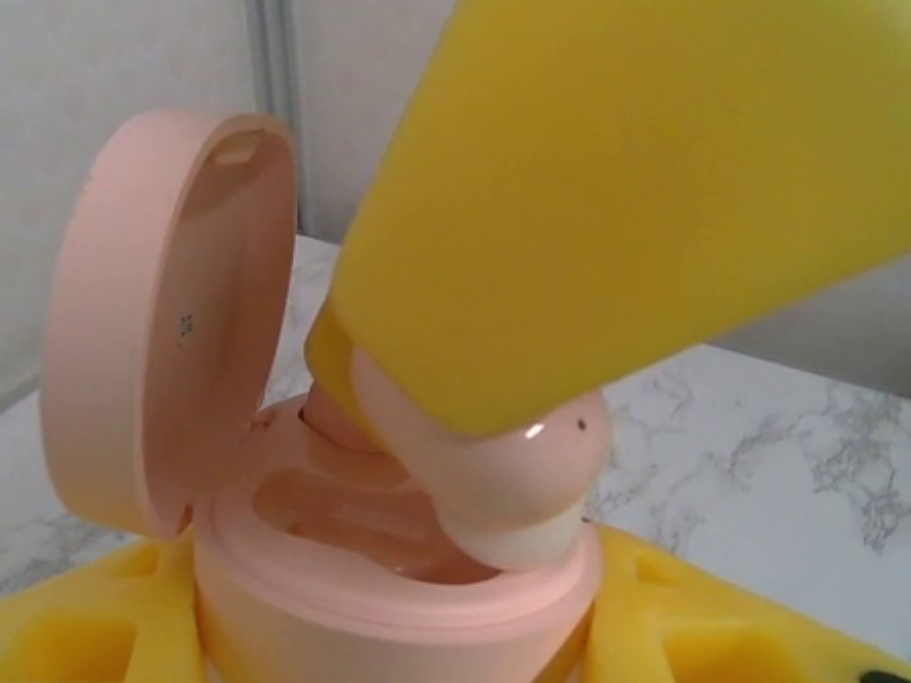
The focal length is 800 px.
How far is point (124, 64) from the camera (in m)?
0.683
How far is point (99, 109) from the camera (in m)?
0.672
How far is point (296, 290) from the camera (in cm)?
77.1
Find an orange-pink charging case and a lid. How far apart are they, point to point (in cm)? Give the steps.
Orange-pink charging case: pixel (384, 651), depth: about 6.1 cm
Lid: pixel (138, 425), depth: about 5.9 cm
Offset across the image: about 2.5 cm
Depth offset = 6.1 - 5.9 = 0.2 cm
Total distance = sqrt(offset across the image^2 + depth offset^2) = sqrt(2.5^2 + 0.2^2) = 2.5 cm
